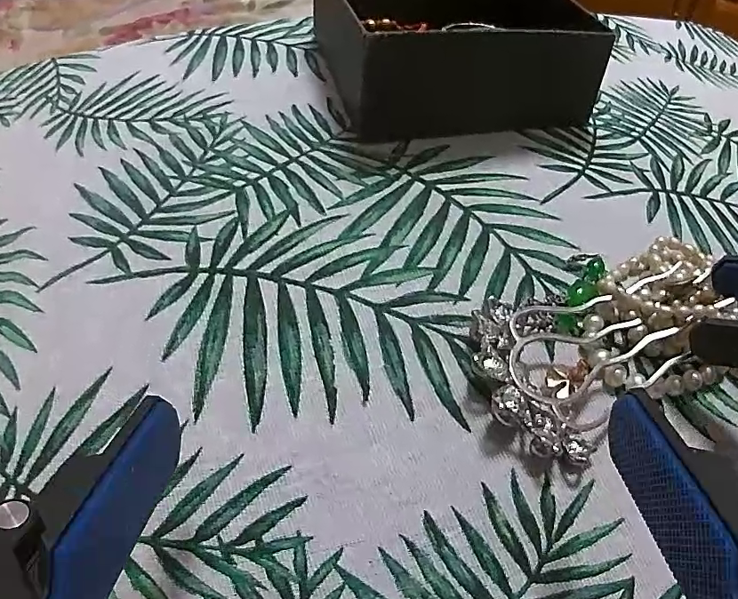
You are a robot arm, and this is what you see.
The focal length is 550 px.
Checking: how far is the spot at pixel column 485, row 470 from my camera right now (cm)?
It's roughly 15.2 centimetres from the lens.

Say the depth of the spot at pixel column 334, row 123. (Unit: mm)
It's 256 millimetres away.

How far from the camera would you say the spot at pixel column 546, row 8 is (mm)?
273 millimetres, roughly.

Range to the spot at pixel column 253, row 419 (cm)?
Roughly 16.0 centimetres from the viewpoint.

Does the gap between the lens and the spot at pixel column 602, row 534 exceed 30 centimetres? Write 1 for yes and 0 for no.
0

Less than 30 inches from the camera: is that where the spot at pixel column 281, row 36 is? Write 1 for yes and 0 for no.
1

